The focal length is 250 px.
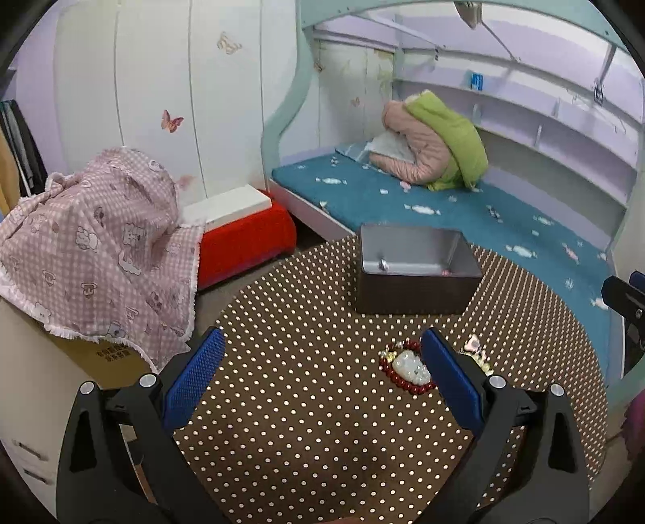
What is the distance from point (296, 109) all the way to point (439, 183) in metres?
0.946

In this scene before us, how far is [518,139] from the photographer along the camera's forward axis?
103.6cm

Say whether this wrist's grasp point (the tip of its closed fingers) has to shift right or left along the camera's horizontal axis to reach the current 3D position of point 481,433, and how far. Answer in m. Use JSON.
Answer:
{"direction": "right", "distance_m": 0.042}

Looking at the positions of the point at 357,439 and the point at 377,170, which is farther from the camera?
the point at 377,170

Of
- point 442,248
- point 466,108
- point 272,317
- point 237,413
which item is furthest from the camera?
point 466,108

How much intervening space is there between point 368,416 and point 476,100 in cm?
181.1

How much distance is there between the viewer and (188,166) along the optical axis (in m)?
1.128

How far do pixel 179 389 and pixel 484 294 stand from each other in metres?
0.366

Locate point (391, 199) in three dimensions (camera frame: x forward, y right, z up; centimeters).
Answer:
(113.1, 32.8, 28.8)

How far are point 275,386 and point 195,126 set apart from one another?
4.298 feet

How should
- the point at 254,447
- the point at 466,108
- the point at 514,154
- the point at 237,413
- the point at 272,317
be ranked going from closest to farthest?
the point at 254,447, the point at 237,413, the point at 272,317, the point at 514,154, the point at 466,108

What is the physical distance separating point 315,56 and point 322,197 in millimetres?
964

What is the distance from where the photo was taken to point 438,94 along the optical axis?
1.343 meters

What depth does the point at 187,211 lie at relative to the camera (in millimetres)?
1166

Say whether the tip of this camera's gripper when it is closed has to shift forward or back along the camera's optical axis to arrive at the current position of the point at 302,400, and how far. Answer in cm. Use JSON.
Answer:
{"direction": "forward", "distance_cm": 7.4}

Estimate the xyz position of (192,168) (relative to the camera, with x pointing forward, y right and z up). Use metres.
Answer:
(1.148, -0.711, 0.497)

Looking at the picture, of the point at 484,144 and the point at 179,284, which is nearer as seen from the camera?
the point at 179,284

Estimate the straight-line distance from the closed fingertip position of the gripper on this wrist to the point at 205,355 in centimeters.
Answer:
6.4

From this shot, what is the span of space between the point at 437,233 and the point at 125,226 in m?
0.787

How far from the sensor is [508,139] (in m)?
1.117

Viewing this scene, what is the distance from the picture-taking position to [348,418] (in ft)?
0.622

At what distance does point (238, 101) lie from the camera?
42.95 inches

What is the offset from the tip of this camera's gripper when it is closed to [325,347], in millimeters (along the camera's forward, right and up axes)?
(121, 3, -59)

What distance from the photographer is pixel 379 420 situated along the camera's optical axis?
186mm

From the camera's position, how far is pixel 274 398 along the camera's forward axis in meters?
0.206

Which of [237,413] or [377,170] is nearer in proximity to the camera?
[237,413]

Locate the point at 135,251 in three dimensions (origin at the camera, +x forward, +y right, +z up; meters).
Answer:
(0.620, -0.597, 0.026)
